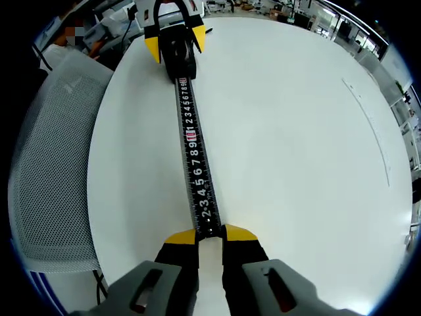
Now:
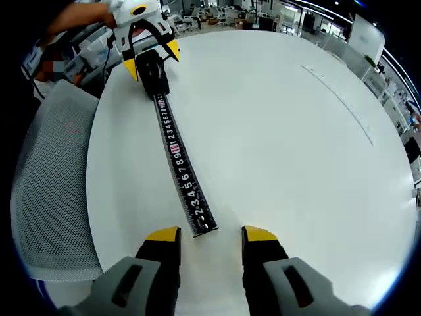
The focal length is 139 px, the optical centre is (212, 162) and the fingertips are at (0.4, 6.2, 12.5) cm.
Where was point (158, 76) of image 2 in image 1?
[185, 56]
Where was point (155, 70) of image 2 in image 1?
[182, 49]
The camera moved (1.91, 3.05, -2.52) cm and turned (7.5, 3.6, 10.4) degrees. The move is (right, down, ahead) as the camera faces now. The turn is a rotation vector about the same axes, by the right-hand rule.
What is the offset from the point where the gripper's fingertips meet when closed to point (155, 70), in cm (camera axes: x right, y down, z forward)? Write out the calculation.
In image 1: (182, 49)
Lens distortion: large, but it mostly cancels out here
Without the rotation = (182, 49) rotated by (-7.5, -3.6, -10.4) degrees = (159, 82)
Parallax in y = 82 - 70 = 12 px
Pixels from centre = 82 - 162 = -80 px
Depth = (focal length · move down - pixels from centre · move ahead) / parallax = (139 · 3.05 - (-80) · (-2.52)) / 12 = (423.95 - 201.6) / 12 = 222.35 / 12 = 18.5 cm
Right of the camera ≈ -9.8 cm
Down from the camera ≈ -15.9 cm
From the fingertips = (right, down, depth) - fingertips = (-9.8, -15.9, 18.5) - (0.4, 6.2, 12.5) = (-10.2, -22.1, 6.0) cm
Would closing now pinch that exact spot? no
